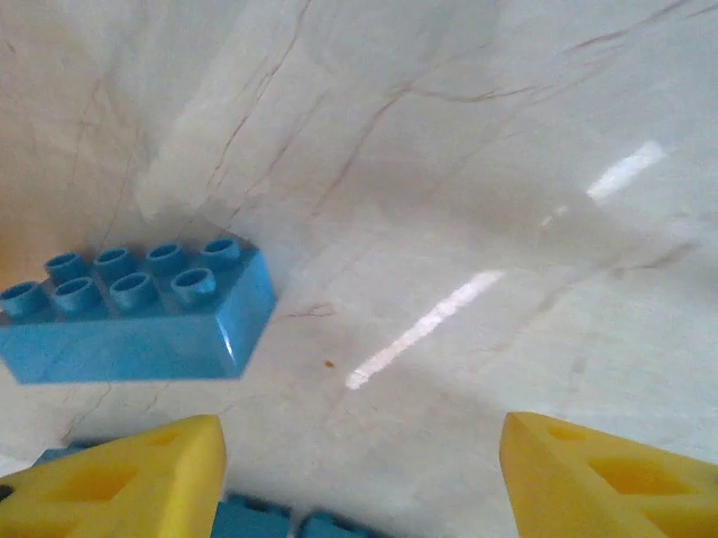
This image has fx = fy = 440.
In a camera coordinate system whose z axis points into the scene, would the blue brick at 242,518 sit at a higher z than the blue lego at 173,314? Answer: yes
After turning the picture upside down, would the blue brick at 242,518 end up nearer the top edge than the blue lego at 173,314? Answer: yes
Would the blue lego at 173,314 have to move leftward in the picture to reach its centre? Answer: no
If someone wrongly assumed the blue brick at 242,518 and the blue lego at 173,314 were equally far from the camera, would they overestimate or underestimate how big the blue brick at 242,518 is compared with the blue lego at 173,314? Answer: underestimate
